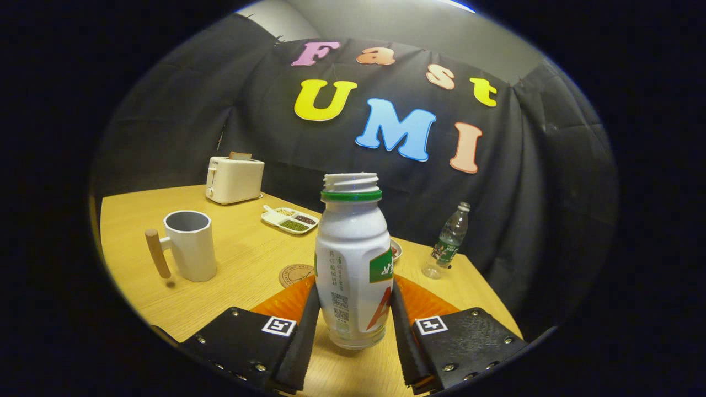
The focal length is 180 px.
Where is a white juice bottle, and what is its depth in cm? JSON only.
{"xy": [354, 252], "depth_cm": 9.3}
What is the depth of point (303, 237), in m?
0.459
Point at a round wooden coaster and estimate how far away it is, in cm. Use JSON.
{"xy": [295, 272], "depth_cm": 30.3}
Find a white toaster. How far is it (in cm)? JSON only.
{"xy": [234, 178], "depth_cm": 52.0}
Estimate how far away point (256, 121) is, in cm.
80.8
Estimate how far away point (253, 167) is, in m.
0.608
